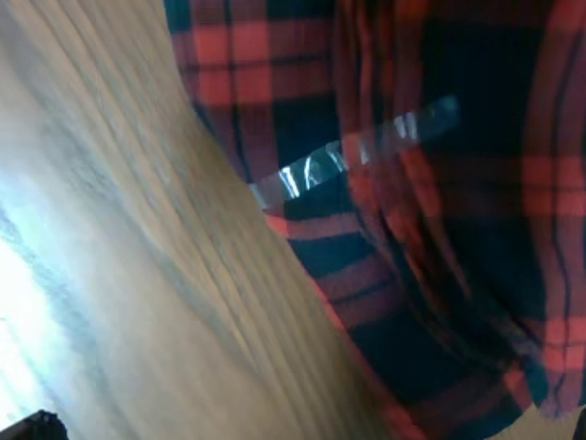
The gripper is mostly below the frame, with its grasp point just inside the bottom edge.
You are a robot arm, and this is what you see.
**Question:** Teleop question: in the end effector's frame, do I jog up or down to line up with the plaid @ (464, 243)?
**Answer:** Shift down.

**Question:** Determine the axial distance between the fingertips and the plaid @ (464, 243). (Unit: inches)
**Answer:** Estimated 5.1 in.

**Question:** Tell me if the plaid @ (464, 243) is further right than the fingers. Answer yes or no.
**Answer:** yes

